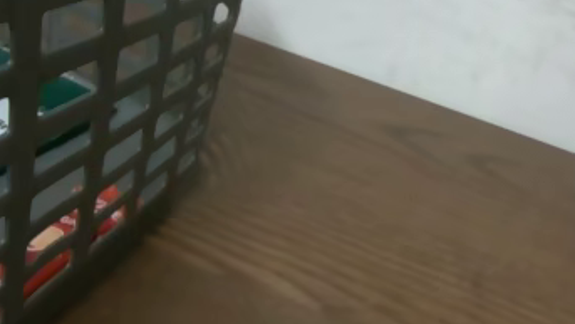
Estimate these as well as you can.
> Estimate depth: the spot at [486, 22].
around 53.8cm
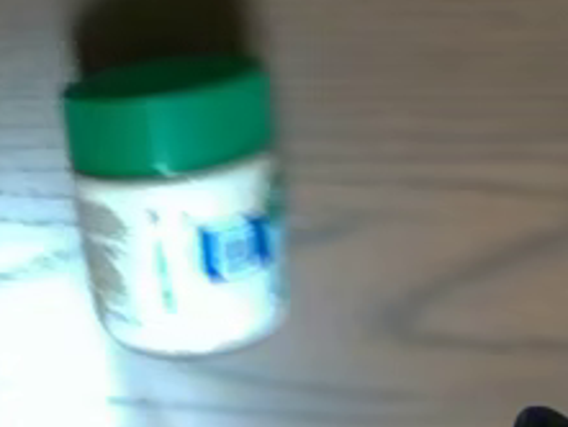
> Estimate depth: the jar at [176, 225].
around 23.9cm
